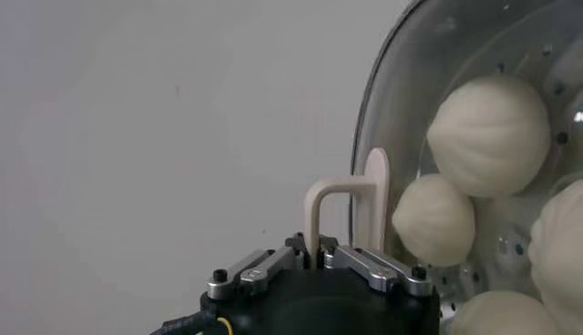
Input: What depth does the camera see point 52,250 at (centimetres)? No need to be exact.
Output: 50 cm
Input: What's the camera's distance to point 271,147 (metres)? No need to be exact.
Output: 0.49 m
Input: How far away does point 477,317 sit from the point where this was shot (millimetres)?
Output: 178 mm
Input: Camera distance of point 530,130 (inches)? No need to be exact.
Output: 7 in
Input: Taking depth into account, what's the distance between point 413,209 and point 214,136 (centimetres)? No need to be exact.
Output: 33 cm
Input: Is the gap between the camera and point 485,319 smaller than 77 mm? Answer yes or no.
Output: No
